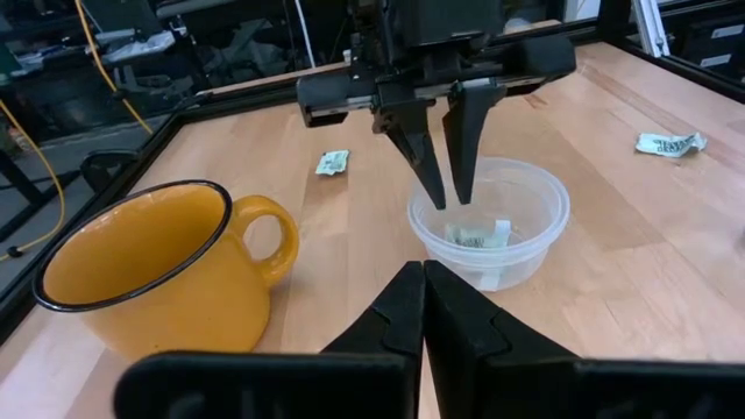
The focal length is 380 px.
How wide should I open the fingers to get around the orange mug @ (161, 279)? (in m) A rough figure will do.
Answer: 0.13 m
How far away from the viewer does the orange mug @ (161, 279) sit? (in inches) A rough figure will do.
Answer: 7 in
